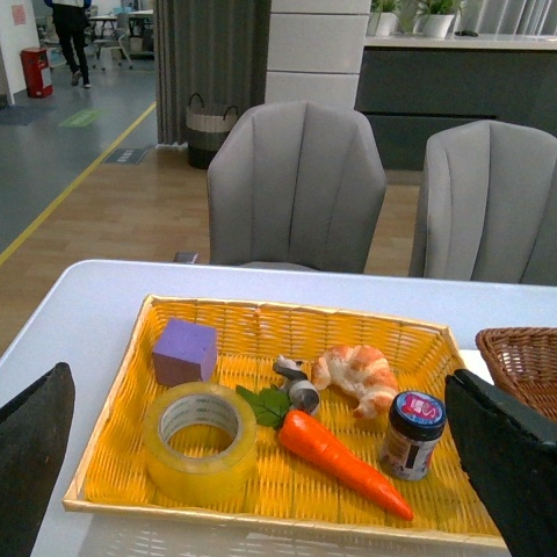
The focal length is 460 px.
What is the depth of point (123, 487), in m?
0.44
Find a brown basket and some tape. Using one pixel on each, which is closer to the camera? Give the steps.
Brown basket: pixel (536, 364), depth ≈ 57.5 cm
Tape: pixel (204, 480), depth ≈ 41.0 cm
Comparison: 41.0 < 57.5
Closer to the camera: tape
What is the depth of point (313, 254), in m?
1.25
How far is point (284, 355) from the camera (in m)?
0.60
